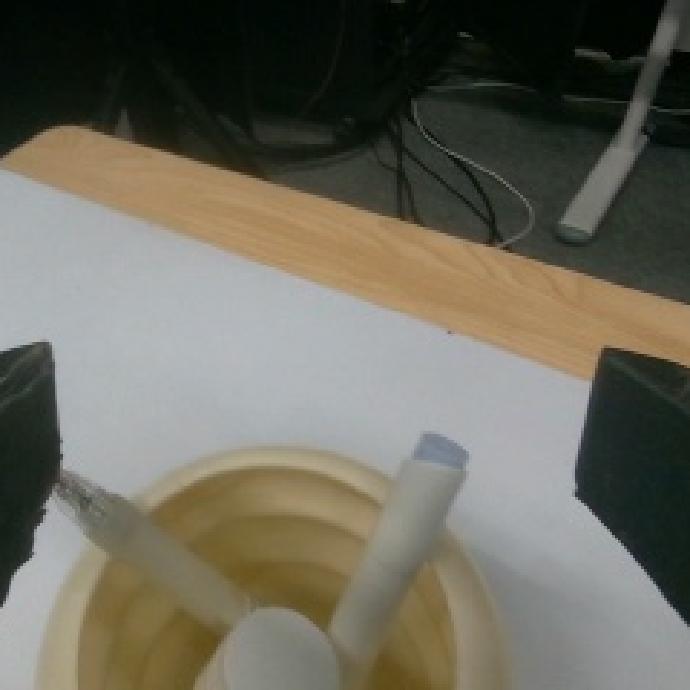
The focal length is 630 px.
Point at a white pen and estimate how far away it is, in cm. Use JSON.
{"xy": [401, 544], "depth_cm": 12.9}
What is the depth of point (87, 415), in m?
0.30
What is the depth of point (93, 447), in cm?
28.4
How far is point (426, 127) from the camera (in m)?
1.66
